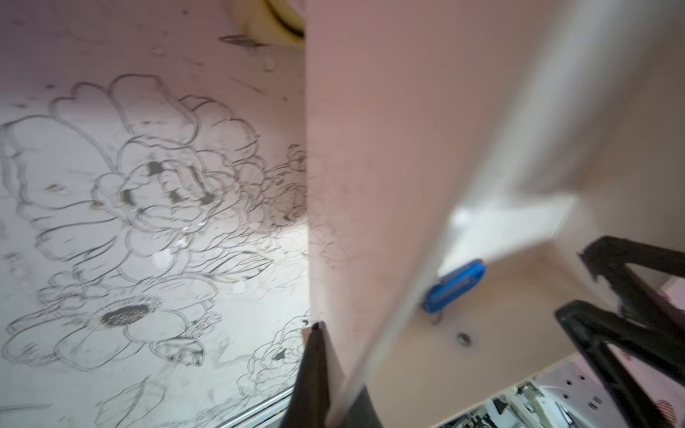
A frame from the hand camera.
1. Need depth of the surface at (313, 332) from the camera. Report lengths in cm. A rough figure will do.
9 centimeters
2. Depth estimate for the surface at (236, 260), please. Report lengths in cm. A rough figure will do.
17 centimeters
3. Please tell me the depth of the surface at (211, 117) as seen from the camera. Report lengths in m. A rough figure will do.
0.12 meters
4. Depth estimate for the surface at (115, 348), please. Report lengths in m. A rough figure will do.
0.15 meters
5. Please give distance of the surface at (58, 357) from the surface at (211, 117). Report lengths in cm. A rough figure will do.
16 centimeters
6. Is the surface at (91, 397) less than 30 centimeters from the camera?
yes
